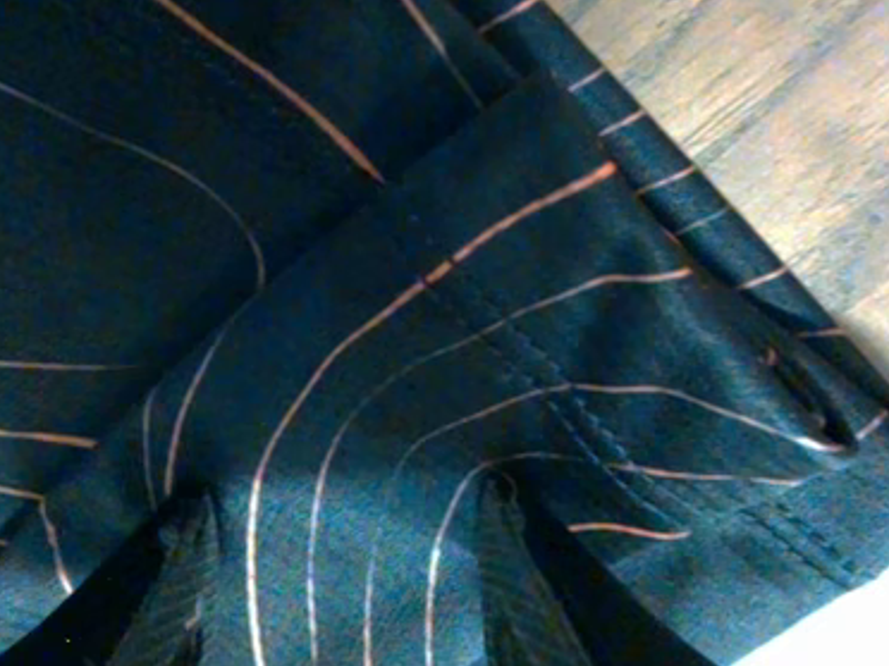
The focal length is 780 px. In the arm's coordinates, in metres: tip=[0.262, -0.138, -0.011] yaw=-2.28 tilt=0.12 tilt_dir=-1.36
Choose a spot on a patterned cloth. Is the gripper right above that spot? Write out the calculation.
Patterned cloth: at (139, 204)
Where the gripper would land: (337, 512)
Gap right in the picture ≈ -0.022 m
Gap up in the picture ≈ 0.042 m
Picture right, in the arm's axes = (cos(yaw), sin(yaw)) = (cos(-2.28), sin(-2.28)) = (-0.651, -0.759)
Picture up, in the arm's axes = (-sin(yaw), cos(yaw)) = (0.759, -0.651)
Move = gap right × picture right + gap up × picture up = -0.022 × (-0.651, -0.759) + 0.042 × (0.759, -0.651) = (0.046, -0.011) m
Target = tip + move = (0.262, -0.138) + (0.046, -0.011) = (0.308, -0.149) m
Distance to move = √(0.046² + (-0.011)²) = 0.047 m
Lined up (within 0.02 m)? 0.047 ≥ 0.02, so no
